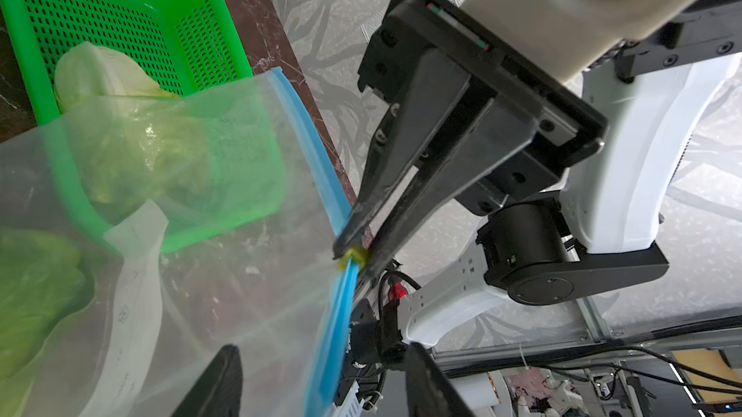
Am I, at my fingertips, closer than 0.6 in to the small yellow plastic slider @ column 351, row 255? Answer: no
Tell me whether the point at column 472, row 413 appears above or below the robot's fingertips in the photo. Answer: below
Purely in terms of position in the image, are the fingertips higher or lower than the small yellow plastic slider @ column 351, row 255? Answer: lower
